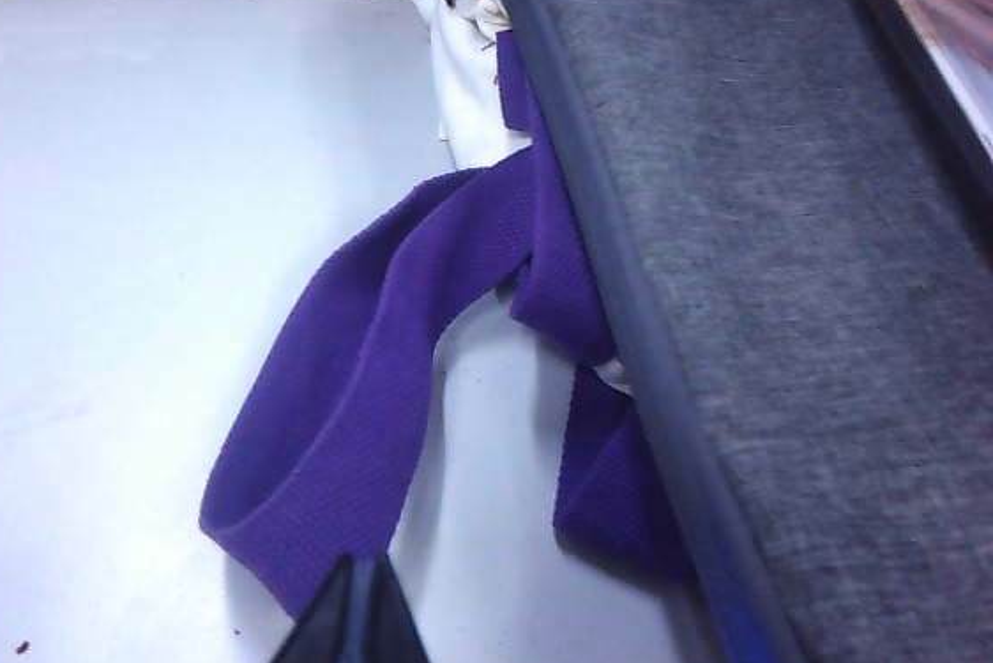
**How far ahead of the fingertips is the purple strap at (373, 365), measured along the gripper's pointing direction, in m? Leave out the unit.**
0.106

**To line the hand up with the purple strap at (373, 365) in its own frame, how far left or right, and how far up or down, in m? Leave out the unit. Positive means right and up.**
[-0.011, -0.056]

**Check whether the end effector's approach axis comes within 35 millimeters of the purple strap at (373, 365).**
No

